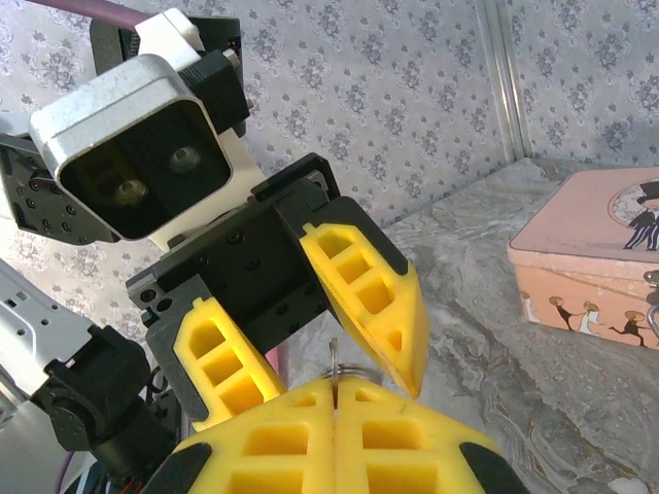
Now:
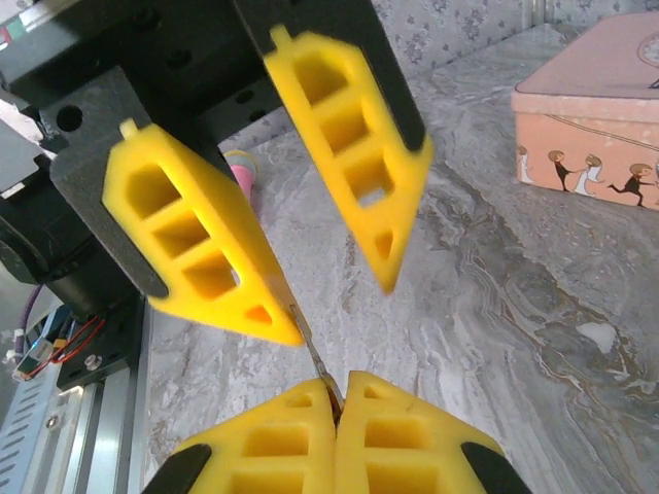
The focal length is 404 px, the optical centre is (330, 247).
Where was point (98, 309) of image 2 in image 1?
[135, 471]
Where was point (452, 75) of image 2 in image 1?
[450, 209]
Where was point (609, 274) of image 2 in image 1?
[628, 421]
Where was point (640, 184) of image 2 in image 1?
[638, 328]
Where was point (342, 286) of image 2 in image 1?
hidden
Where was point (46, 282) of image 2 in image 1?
[94, 447]
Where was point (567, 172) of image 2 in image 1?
[569, 314]
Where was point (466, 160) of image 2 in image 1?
[475, 297]
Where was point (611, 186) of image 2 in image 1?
[612, 328]
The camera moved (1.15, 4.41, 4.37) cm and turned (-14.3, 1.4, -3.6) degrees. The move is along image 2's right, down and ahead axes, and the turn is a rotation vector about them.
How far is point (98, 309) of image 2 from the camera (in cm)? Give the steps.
In image 1: (135, 471)
Lens distortion: small
Without the rotation = (135, 471) rotated by (14.3, -1.4, 3.6) degrees = (132, 343)
Parallax in x = 132 - 98 = 34 px
Pixels from centre = 132 - 330 = -198 px
Depth = (focal length * move right - pixels from centre * move ahead) / parallax = (404 * 1.15 - (-198) * 4.37) / 34 = (464.6 - (-865.26)) / 34 = 1329.86 / 34 = 39.1 cm
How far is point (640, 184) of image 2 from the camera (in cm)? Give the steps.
In image 1: (638, 328)
Lens distortion: small
Without the rotation = (638, 328) rotated by (14.3, -1.4, 3.6) degrees = (613, 244)
Parallax in y = 244 - 184 = 60 px
Pixels from centre = 244 - 247 = -3 px
Depth = (focal length * move down - pixels from centre * move ahead) / parallax = (404 * 4.41 - (-3) * 4.37) / 60 = (1781.64 - (-13.11)) / 60 = 1794.75 / 60 = 29.9 cm
